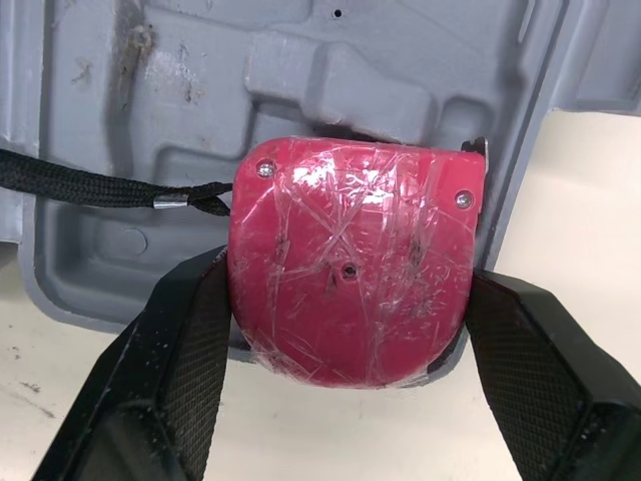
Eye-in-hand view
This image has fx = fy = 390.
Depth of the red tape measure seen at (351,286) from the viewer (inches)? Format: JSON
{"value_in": 3.4}

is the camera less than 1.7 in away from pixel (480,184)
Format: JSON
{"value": false}

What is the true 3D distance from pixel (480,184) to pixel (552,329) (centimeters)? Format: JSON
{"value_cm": 3.6}

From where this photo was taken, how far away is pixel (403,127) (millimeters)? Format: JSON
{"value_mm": 94}

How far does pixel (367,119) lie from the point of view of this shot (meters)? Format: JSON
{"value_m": 0.094}

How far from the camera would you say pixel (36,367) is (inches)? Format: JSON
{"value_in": 5.2}

